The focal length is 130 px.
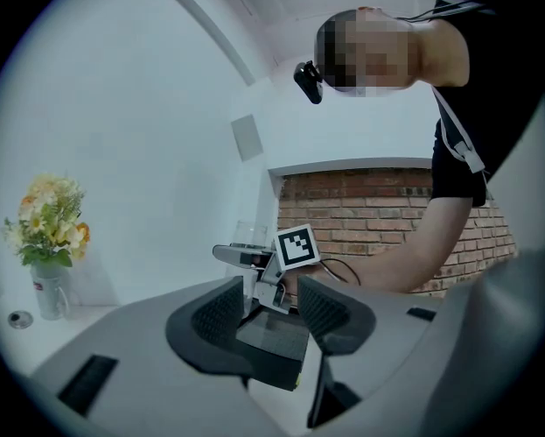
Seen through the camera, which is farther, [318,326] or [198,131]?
[198,131]

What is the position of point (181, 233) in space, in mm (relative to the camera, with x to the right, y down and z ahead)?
(-331, 56, 425)

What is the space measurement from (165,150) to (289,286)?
0.546 m

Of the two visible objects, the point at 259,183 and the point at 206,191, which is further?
the point at 259,183

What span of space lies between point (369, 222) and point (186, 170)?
0.829 meters

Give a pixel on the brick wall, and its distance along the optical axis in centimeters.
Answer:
(367, 212), 56.8 centimeters

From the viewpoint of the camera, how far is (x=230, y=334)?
7.2cm

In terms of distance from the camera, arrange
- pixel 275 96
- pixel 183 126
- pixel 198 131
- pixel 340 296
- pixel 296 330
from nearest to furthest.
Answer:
1. pixel 340 296
2. pixel 296 330
3. pixel 183 126
4. pixel 198 131
5. pixel 275 96

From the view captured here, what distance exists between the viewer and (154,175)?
325mm

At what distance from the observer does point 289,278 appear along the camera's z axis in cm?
21.9

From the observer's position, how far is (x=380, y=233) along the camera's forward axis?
0.523 metres

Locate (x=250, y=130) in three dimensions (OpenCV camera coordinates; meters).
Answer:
(-0.114, -0.461, 0.604)

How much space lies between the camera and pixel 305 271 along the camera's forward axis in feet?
0.728

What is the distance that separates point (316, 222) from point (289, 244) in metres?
0.499

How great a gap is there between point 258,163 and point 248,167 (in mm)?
66

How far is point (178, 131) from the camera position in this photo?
374mm

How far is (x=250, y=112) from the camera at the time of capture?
1.833 ft

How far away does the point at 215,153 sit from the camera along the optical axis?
1.808 ft
